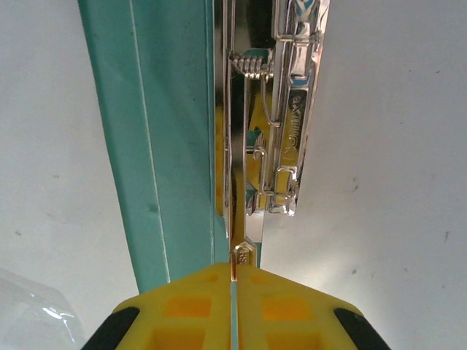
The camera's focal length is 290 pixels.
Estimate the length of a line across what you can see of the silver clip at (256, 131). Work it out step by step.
Actual size ≈ 2.7 cm
Opposite edges: (215, 131), (308, 131)
Apparent size = 308 − 215 = 93 px
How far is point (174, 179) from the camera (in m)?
0.101
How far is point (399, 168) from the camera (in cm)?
9.8
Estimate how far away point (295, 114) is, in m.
0.080
